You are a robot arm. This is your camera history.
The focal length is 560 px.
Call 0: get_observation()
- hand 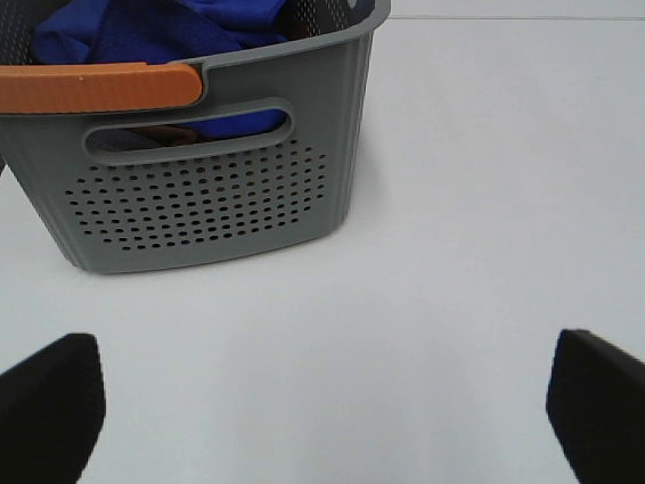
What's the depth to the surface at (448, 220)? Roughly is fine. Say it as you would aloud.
forty-eight centimetres

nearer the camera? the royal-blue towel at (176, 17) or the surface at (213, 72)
the surface at (213, 72)

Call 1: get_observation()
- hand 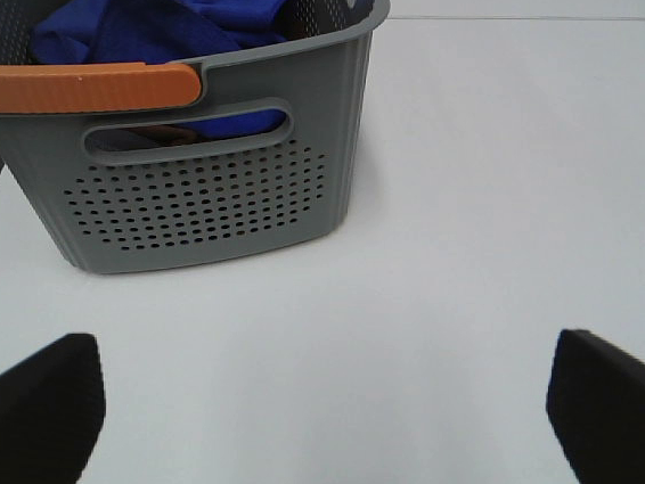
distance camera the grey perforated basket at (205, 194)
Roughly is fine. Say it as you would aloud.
thirty-eight centimetres

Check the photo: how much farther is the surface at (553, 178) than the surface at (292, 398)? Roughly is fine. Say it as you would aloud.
fourteen centimetres

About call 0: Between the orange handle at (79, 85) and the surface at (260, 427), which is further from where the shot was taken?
the surface at (260, 427)

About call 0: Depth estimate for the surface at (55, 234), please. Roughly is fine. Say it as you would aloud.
forty centimetres

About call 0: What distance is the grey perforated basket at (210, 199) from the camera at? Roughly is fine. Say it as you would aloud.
thirty-eight centimetres

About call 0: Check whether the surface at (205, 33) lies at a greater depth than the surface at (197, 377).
yes

